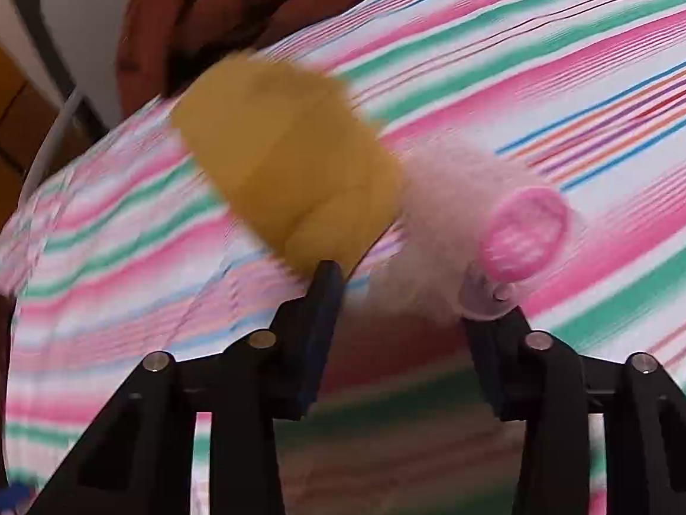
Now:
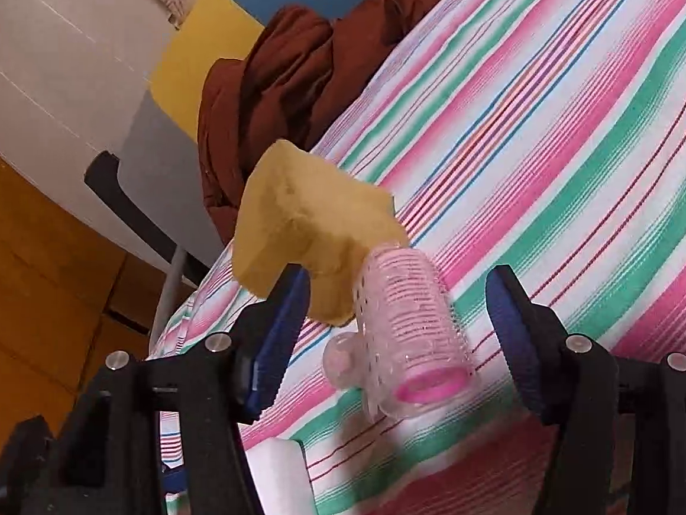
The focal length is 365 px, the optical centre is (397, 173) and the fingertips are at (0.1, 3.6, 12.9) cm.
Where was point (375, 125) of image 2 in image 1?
[351, 67]
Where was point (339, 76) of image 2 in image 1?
out of view
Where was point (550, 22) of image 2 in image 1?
[623, 74]
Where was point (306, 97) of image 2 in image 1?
out of view
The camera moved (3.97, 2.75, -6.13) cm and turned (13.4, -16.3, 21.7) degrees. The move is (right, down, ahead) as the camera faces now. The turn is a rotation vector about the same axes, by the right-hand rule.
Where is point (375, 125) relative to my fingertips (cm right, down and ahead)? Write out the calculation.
Match in image 1: (351, 67)
Lens distortion: small
Corrected for the turn = (351, 67) rotated by (-13.4, 16.3, -21.7) degrees = (434, 158)
Disparity in x = 434 - 375 = 59 px
Pixels from centre = 434 - 397 = 37 px
Depth = (focal length * move right - pixels from centre * move ahead) / disparity = (365 * 3.97 - 37 * (-6.13)) / 59 = (1449.05 - (-226.81)) / 59 = 1675.86 / 59 = 28.4 cm
Right of the camera = (x - centre x) * depth / focal length = (375 - 397) * 28.4 / 365 = -1.7 cm
Down from the camera = (y - centre y) * depth / focal length = (125 - 173) * 28.4 / 365 = -3.7 cm
From the fingertips = (right, down, depth) - fingertips = (-1.7, -3.7, 28.4) - (0.1, 3.6, 12.9) = (-1.8, -7.3, 15.5) cm
Between the fingers? no
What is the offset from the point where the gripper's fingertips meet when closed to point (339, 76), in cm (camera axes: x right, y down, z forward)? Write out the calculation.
Match in image 1: out of view, so can't triangulate
Depth by eye ~ 35.4 cm
Right of the camera ~ -5.8 cm
Down from the camera ~ -9.7 cm
From the fingertips = (right, down, depth) - fingertips = (-5.8, -9.7, 35.4) - (0.1, 3.6, 12.9) = (-5.9, -13.3, 22.5) cm
Between the fingers? no
